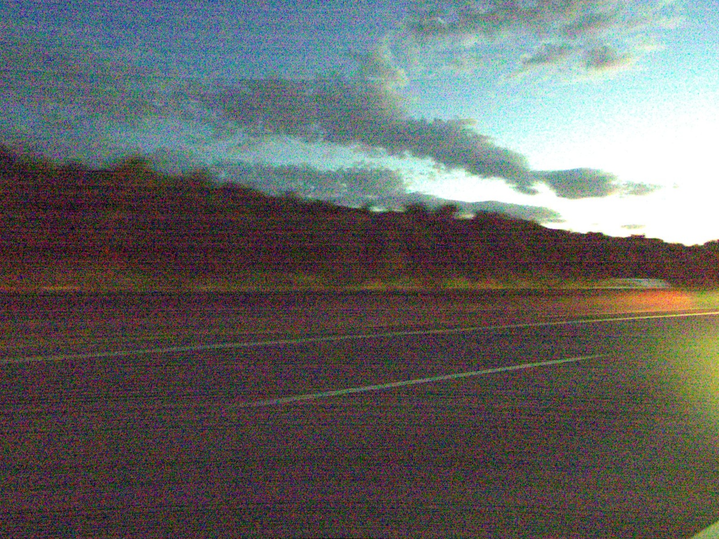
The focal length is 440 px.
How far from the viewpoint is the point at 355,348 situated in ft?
27.0

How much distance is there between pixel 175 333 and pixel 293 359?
311cm

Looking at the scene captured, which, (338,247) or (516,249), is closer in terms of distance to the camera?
(338,247)

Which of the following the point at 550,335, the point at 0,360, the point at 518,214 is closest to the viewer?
the point at 0,360

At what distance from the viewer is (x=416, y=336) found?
10112 millimetres

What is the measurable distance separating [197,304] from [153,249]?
82.0 feet

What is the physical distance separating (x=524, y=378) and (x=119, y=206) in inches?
1300

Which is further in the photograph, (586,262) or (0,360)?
(586,262)

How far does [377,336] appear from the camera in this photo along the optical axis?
387 inches

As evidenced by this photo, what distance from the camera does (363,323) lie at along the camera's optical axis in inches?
446

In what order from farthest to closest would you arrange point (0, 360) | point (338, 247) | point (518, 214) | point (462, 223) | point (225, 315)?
1. point (518, 214)
2. point (462, 223)
3. point (338, 247)
4. point (225, 315)
5. point (0, 360)

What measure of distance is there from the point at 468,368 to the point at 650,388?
2.38 meters

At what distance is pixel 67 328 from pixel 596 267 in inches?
2705

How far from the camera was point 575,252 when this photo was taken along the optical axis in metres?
61.3

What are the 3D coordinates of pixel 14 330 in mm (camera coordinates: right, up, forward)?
(-5990, -1024, 7397)

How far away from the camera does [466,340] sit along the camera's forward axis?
9.71m

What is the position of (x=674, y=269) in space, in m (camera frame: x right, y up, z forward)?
(52.51, -0.06, 76.56)

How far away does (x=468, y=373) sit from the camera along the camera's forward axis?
6.48m

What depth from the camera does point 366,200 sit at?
58.6 meters

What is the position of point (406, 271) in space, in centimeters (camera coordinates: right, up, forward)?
(469, -24, 4485)

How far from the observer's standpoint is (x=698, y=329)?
1298 cm

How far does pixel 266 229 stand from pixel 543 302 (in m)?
25.4

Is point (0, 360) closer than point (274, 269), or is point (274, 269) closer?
point (0, 360)
